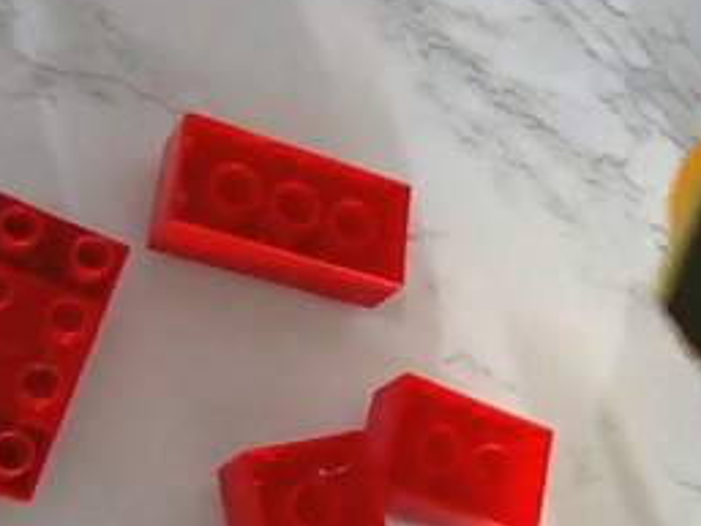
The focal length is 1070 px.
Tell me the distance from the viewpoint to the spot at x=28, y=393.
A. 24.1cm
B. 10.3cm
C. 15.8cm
A.
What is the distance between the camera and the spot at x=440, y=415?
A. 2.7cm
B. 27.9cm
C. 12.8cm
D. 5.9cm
B.
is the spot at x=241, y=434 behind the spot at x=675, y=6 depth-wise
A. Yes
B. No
B.
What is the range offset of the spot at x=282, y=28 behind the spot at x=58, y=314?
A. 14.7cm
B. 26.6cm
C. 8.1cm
C.
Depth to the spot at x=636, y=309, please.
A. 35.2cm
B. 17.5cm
A.
